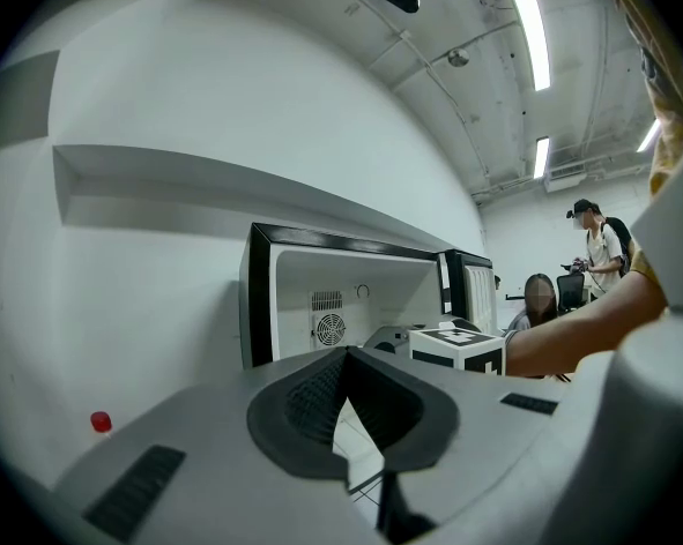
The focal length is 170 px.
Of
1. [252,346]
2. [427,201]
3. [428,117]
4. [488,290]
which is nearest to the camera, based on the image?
[252,346]

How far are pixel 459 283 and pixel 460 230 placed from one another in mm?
1706

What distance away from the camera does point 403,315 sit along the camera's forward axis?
447 mm

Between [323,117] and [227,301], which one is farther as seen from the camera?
[323,117]

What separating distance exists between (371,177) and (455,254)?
504 mm

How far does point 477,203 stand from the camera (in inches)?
133.95

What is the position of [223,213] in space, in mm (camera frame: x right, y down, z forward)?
(-347, -173, 439)

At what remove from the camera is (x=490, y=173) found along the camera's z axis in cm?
248.3

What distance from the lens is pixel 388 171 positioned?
2.563ft

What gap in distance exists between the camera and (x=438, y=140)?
6.001 feet

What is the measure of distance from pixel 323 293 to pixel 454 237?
1.50m

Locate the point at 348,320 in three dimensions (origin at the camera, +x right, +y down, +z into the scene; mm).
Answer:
(19, 129, 461)

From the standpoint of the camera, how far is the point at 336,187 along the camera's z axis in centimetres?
53.8

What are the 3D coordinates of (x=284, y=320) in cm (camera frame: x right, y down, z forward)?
(-12.7, 10.9, 37.6)

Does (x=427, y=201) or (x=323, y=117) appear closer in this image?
(x=323, y=117)

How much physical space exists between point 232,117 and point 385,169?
26.77 inches

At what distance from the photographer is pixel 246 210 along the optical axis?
485mm

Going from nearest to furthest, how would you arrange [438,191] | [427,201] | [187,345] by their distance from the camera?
1. [187,345]
2. [427,201]
3. [438,191]

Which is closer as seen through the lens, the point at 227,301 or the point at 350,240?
the point at 350,240

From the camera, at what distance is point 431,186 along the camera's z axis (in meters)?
1.20

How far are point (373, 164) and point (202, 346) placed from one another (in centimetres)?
92.0

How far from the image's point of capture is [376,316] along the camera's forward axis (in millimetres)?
512

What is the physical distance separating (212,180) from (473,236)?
9.604ft
